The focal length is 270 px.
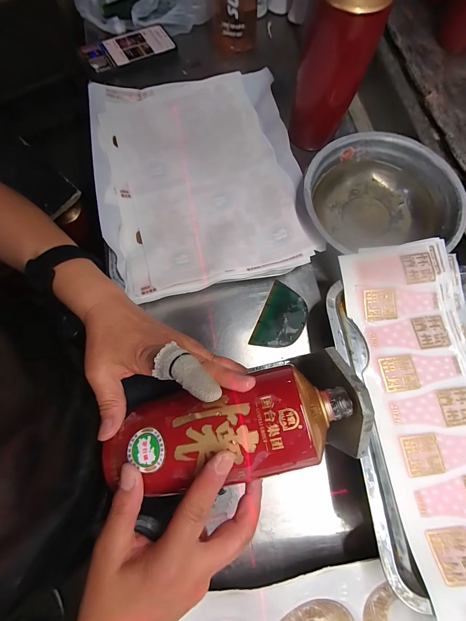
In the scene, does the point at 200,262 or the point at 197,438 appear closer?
the point at 197,438

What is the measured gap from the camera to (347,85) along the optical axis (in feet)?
1.20

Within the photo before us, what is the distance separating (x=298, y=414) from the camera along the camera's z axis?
0.637 feet

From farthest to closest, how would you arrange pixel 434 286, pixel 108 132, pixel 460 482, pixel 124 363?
pixel 108 132 → pixel 434 286 → pixel 460 482 → pixel 124 363

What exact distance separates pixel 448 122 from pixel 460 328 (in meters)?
0.33

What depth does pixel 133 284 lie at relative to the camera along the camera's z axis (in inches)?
13.63

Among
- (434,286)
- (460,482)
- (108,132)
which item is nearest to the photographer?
(460,482)

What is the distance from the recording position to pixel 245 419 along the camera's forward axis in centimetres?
20.0

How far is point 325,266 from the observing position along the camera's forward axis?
0.38 meters

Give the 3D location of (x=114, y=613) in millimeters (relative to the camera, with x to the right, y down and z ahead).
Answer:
(-77, 198, 177)

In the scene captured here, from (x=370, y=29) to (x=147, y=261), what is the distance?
0.37m

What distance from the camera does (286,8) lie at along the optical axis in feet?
1.75

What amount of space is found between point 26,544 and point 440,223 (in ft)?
1.77

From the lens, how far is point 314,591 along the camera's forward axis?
0.860 feet

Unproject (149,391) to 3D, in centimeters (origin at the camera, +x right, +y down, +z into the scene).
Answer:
(-8.8, 8.4, 28.3)

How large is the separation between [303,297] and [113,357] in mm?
249

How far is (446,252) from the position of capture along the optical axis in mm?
324

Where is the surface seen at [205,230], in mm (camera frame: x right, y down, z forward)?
(-39, -114, 383)

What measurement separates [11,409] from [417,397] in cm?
38.4

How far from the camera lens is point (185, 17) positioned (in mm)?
491

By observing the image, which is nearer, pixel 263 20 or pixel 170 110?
pixel 170 110

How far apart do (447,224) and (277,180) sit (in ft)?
0.77
